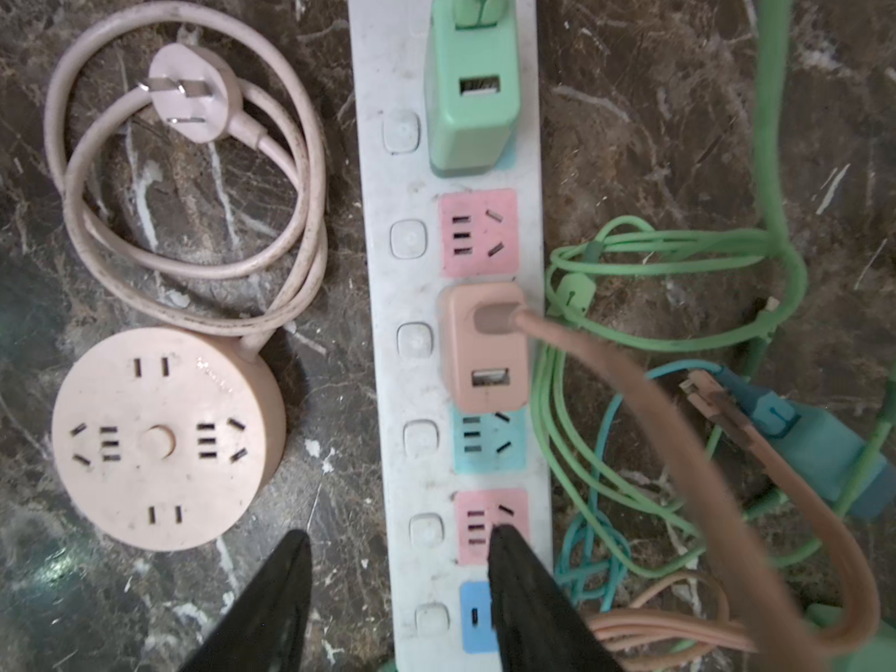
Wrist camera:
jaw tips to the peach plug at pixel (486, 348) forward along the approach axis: 0.044 m
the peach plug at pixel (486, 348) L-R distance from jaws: right by 0.029 m
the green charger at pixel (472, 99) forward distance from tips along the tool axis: 0.071 m
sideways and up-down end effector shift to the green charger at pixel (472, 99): right by 0.024 m, up by 0.095 m
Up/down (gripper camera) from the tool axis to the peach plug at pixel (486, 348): up
